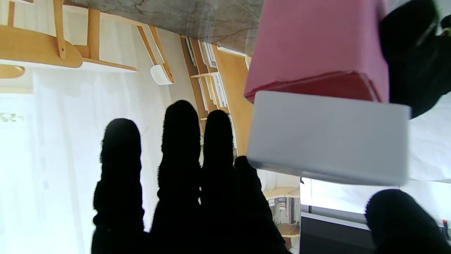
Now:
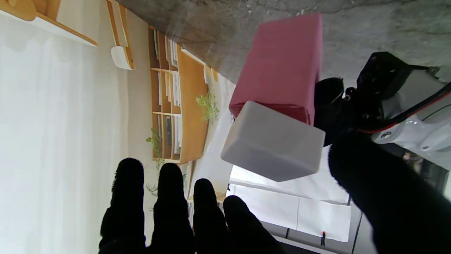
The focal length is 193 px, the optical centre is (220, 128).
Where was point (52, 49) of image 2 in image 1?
[100, 86]
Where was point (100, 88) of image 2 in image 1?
[147, 109]
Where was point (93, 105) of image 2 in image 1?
[144, 126]
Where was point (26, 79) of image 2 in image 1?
[85, 117]
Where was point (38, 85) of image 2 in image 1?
[96, 120]
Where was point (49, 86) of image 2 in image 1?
[105, 118]
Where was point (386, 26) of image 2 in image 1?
out of view
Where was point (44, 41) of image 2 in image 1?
[93, 81]
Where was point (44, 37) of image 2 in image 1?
[93, 77]
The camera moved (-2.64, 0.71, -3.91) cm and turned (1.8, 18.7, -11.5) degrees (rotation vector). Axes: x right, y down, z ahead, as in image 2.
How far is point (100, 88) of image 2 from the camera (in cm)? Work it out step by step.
In image 1: (147, 109)
Lens distortion: small
Corrected for the turn = (147, 109) rotated by (-1.8, -18.7, 11.5) degrees = (69, 88)
Disparity in x = 69 − 100 = -31 px
Pixels from centre = 69 − 220 = -151 px
Depth = (focal length × move right − pixels from centre × move ahead) / disparity = (193 × (-2.64) − (-151) × (-3.91)) / (-31) = (-509.52 − 590.41) / (-31) = -1099.93 / (-31) = 35.5 cm
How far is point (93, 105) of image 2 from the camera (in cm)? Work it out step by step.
In image 1: (144, 126)
Lens distortion: small
Corrected for the turn = (144, 126) rotated by (-1.8, -18.7, 11.5) degrees = (59, 107)
Disparity in x = 59 − 93 = -34 px
Pixels from centre = 59 − 220 = -161 px
Depth = (focal length × move right − pixels from centre × move ahead) / disparity = (193 × (-2.64) − (-161) × (-3.91)) / (-34) = (-509.52 − 629.51) / (-34) = -1139.03 / (-34) = 33.5 cm
